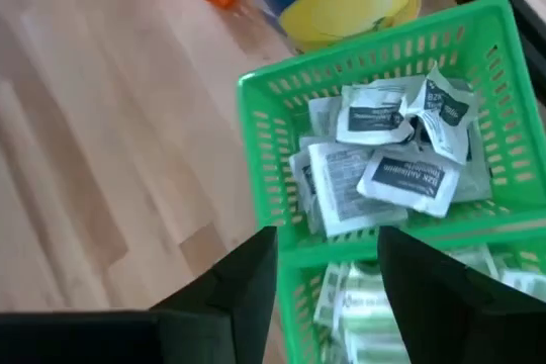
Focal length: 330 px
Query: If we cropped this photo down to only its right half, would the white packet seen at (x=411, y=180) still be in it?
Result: Yes
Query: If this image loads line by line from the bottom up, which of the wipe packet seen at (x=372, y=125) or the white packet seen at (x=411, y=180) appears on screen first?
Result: The white packet
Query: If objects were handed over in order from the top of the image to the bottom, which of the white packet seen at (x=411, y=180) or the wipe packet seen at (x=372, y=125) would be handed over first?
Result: The wipe packet
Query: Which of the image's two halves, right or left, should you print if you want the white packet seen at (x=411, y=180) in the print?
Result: Right
